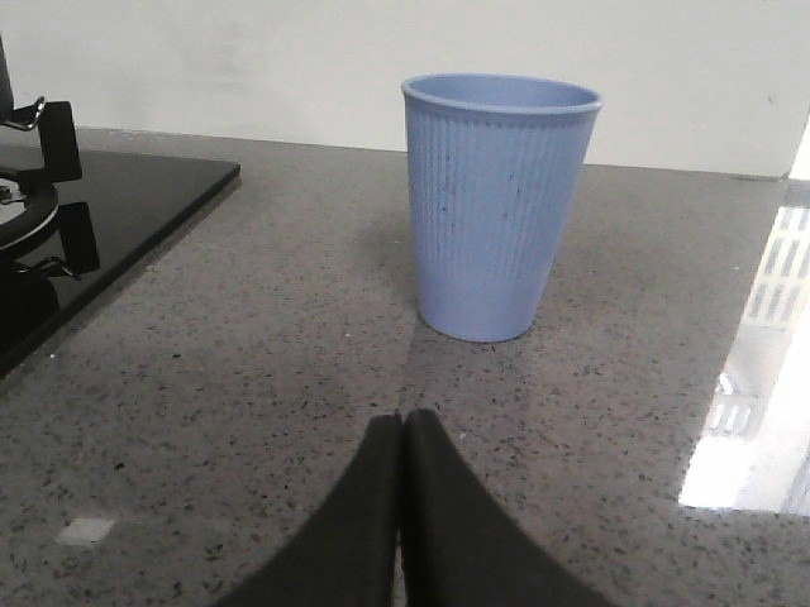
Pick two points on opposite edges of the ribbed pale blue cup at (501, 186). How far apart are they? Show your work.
Actual size ≈ 12.3 cm
Edge pixels: (501, 75), (501, 340)
Size in pixels = 340 - 75 = 265 px
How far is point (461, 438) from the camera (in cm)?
22.5
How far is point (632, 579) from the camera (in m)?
0.178
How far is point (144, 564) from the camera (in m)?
0.173
